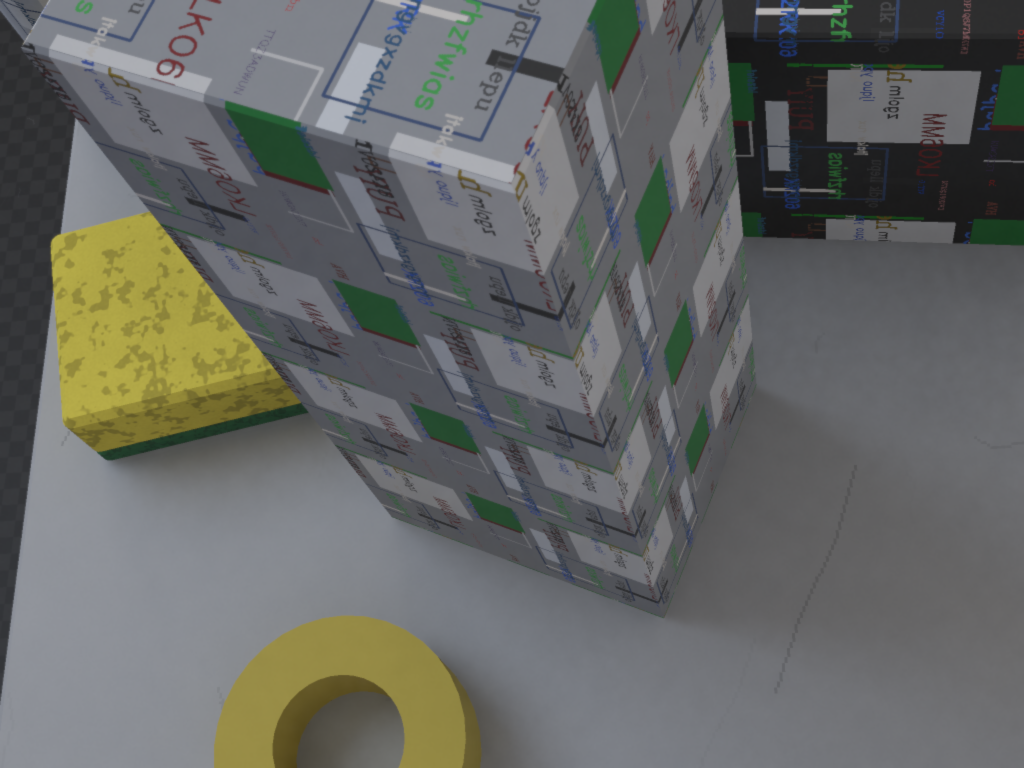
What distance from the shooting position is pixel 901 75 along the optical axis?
0.344 metres

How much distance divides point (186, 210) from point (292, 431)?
0.177 meters

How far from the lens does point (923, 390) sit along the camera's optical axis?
0.397 metres

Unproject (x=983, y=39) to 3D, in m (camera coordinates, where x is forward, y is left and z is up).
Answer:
(0.328, -0.098, 0.072)

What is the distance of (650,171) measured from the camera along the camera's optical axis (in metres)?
0.249

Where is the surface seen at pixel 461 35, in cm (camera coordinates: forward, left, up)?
(20.5, 0.7, 4.5)

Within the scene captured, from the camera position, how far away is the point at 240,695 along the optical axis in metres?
0.378

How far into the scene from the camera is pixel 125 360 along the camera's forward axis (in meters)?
0.410

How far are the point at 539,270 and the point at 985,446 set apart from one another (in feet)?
0.689

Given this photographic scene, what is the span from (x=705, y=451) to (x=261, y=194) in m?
0.165

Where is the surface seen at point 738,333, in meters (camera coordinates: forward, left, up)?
(0.360, -0.052, 0.012)

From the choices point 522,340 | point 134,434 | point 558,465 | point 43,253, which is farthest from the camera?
point 43,253

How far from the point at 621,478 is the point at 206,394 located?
0.480 ft

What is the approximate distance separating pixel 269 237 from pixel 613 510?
100 mm

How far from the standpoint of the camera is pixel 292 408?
1.380ft

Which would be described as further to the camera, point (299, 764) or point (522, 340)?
point (299, 764)

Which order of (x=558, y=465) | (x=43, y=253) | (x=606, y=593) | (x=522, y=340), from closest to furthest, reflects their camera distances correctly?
(x=522, y=340), (x=558, y=465), (x=606, y=593), (x=43, y=253)

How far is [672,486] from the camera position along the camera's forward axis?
344mm

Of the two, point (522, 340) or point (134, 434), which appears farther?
point (134, 434)

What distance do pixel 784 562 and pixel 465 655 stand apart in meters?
0.082

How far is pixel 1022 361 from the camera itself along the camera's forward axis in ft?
1.298

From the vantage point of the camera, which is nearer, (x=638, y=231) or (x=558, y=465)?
(x=638, y=231)

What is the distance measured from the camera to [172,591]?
0.412 metres
